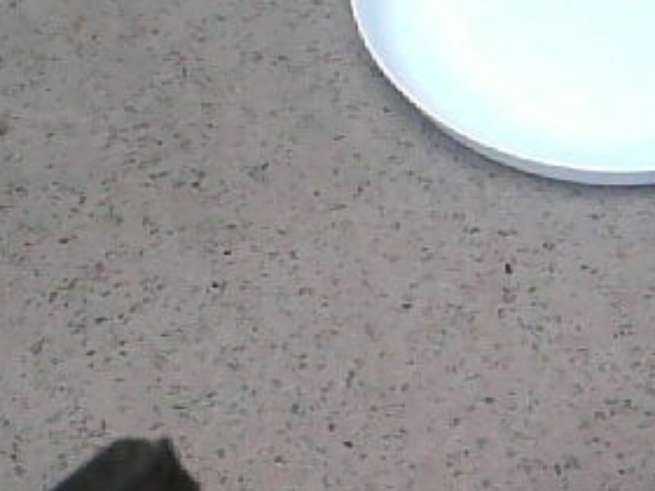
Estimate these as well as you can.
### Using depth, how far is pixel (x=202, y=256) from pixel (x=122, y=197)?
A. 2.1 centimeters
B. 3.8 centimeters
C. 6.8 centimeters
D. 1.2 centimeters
B

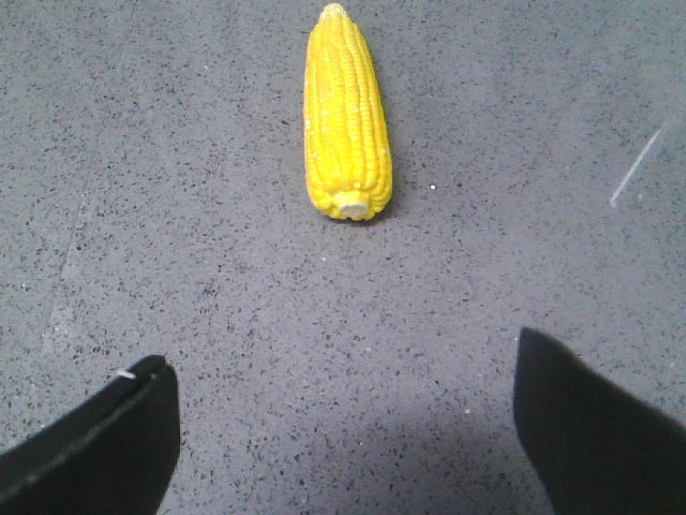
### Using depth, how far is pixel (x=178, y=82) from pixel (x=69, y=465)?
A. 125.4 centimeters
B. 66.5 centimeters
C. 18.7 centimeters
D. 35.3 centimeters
D

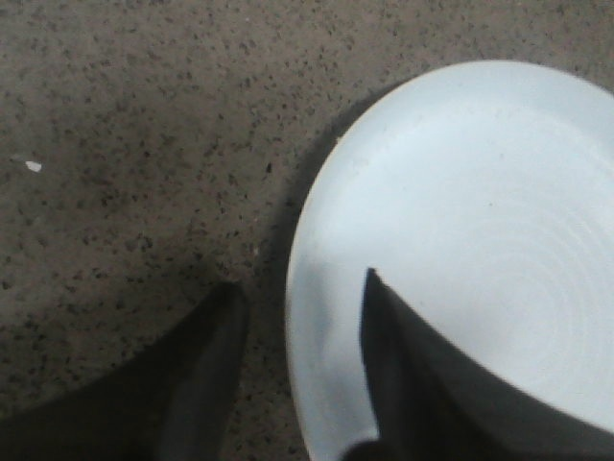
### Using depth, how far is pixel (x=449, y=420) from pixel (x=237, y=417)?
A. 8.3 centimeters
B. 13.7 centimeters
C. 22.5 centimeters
A

